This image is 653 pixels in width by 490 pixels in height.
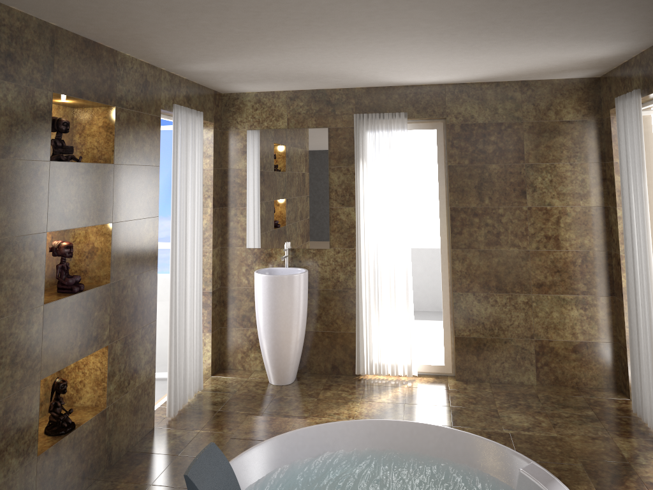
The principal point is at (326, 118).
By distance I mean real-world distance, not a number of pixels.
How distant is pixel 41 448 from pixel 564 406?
3446 mm

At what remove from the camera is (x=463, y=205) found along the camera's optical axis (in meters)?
4.71

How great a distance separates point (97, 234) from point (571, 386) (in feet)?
12.5

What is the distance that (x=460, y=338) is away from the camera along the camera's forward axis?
15.1ft

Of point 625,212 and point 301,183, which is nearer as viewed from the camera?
point 625,212

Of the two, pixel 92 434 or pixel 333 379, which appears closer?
pixel 92 434

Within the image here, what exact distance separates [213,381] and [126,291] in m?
1.62

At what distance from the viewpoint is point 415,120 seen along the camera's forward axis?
4.99 meters

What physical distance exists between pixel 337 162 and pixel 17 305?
288 centimetres

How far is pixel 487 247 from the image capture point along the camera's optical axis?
4642mm

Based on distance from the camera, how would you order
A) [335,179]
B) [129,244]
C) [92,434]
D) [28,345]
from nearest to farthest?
1. [28,345]
2. [92,434]
3. [129,244]
4. [335,179]

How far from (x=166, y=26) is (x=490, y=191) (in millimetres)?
3051

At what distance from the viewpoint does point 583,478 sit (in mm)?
2842

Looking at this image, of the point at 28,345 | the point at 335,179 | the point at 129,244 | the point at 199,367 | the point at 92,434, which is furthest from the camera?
the point at 335,179

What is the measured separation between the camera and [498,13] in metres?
2.80

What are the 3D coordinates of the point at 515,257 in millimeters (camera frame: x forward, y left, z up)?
(4593, -1576, -1160)

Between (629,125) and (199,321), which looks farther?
(199,321)

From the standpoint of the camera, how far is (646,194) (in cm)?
364

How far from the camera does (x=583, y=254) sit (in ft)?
14.8

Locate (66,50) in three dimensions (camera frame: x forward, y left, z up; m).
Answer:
(2.98, 1.41, 0.37)

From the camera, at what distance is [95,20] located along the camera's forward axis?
2833 mm

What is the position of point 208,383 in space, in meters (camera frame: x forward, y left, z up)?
(4.58, 0.98, -2.21)

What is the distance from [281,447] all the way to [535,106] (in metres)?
3.23
